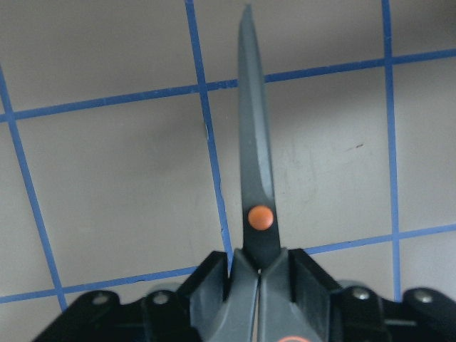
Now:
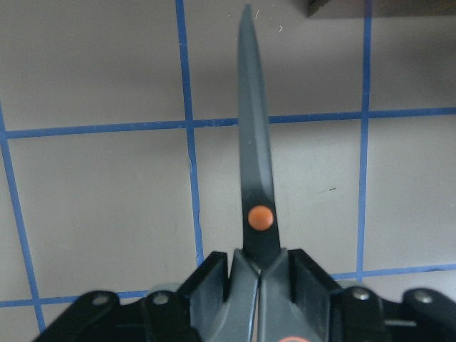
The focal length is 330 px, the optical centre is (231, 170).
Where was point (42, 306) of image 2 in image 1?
[65, 295]
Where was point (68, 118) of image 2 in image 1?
[76, 93]
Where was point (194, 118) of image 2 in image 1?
[206, 81]
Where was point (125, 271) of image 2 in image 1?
[148, 250]
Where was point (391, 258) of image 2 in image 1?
[429, 216]
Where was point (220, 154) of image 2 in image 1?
[237, 117]
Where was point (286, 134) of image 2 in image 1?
[306, 90]
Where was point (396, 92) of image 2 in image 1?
[420, 35]
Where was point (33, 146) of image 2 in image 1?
[42, 125]
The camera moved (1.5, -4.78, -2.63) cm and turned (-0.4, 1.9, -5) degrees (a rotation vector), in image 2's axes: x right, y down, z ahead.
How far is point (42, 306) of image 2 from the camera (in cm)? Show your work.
In image 1: (65, 295)
Lens distortion: small
Corrected for the turn = (65, 295) rotated by (0.4, -1.9, 5) degrees = (41, 279)
Shift in y = 279 - 306 = -27 px
Pixels from centre = 279 - 170 = 109 px
Depth = (focal length * move down - pixels from centre * move ahead) / shift = (330 * (-4.78) - 109 * (-2.63)) / (-27) = (-1577.4 - (-286.67)) / (-27) = -1290.73 / (-27) = 47.8 cm
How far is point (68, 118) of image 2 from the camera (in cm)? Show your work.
In image 1: (76, 93)
Lens distortion: small
Corrected for the turn = (76, 93) rotated by (0.4, -1.9, 5) degrees = (70, 75)
Shift in y = 75 - 118 = -43 px
Pixels from centre = 75 - 170 = -95 px
Depth = (focal length * move down - pixels from centre * move ahead) / shift = (330 * (-4.78) - (-95) * (-2.63)) / (-43) = (-1577.4 - 249.85) / (-43) = -1827.25 / (-43) = 42.5 cm
